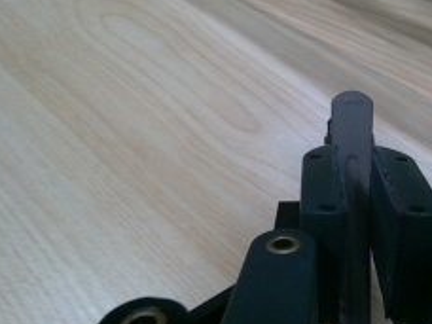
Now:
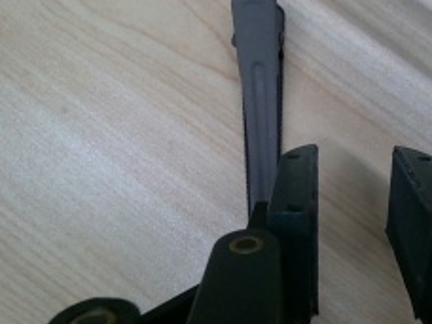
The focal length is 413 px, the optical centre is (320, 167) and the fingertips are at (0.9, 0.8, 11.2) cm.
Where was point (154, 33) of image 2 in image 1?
[282, 167]
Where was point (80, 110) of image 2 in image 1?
[203, 228]
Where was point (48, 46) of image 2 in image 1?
[184, 172]
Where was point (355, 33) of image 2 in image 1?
out of view
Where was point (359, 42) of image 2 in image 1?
out of view
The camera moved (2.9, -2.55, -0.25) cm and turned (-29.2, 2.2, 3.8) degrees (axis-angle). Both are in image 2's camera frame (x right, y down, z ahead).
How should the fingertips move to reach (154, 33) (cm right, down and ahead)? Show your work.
Same point in image 1: (282, 167)
Lens distortion: small
With the camera's turn undone = (282, 167) rotated by (29.2, -2.2, -3.8) degrees = (251, -60)
Shift in x = 251 − 154 = 97 px
Pixels from centre = 251 − 320 = -69 px
Depth = (focal length × move right − pixels from centre × move ahead) / shift = (413 × 2.9 − (-69) × (-0.25)) / 97 = (1197.7 − 17.25) / 97 = 1180.45 / 97 = 12.2 cm
Right of the camera = (x − centre x) × depth / focal length = (154 − 320) × 12.2 / 413 = -4.9 cm
Down from the camera = (y − centre y) × depth / focal length = (33 − 167) × 12.2 / 413 = -4.0 cm
From the fingertips = (right, down, depth) − fingertips = (-4.9, -4.0, 12.2) − (0.9, 0.8, 11.2) = (-5.8, -4.8, 1.0) cm
Between the fingers? no
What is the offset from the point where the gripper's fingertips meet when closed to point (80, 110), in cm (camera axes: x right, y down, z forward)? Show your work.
Same point in image 1: (203, 228)
Lens distortion: small
With the camera's turn undone = (203, 228) rotated by (29.2, -2.2, -3.8) degrees = (176, 19)
Shift in x = 176 − 80 = 96 px
Pixels from centre = 176 − 320 = -144 px
Depth = (focal length × move right − pixels from centre × move ahead) / shift = (413 × 2.9 − (-144) × (-0.25)) / 96 = (1197.7 − 36) / 96 = 1161.7 / 96 = 12.1 cm
Right of the camera = (x − centre x) × depth / focal length = (80 − 320) × 12.1 / 413 = -7.0 cm
Down from the camera = (y − centre y) × depth / focal length = (110 − 167) × 12.1 / 413 = -1.7 cm
From the fingertips = (right, down, depth) − fingertips = (-7.0, -1.7, 12.1) − (0.9, 0.8, 11.2) = (-7.9, -2.5, 0.9) cm
Between the fingers? no
